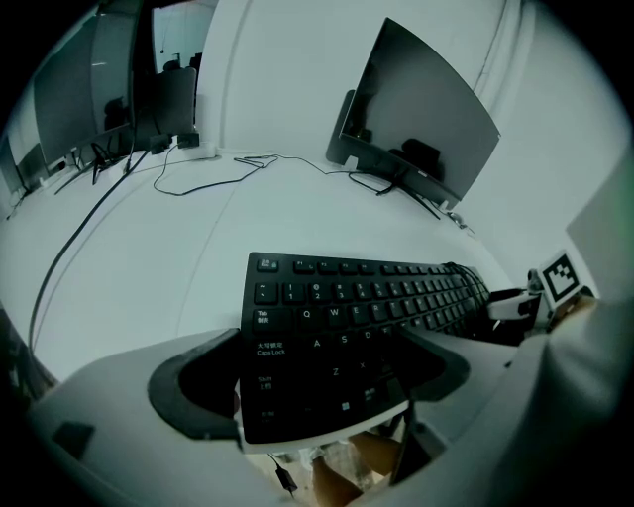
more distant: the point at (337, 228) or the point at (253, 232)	The point at (337, 228).
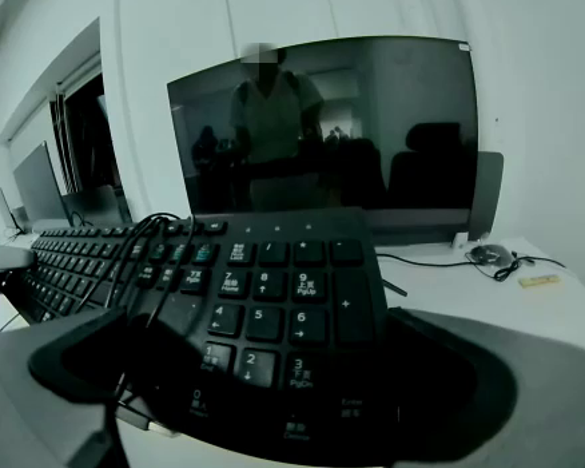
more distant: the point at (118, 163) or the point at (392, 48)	The point at (118, 163).
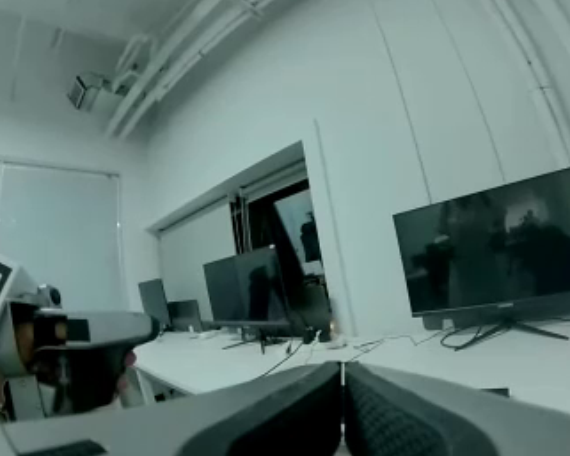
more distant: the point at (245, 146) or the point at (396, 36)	The point at (245, 146).
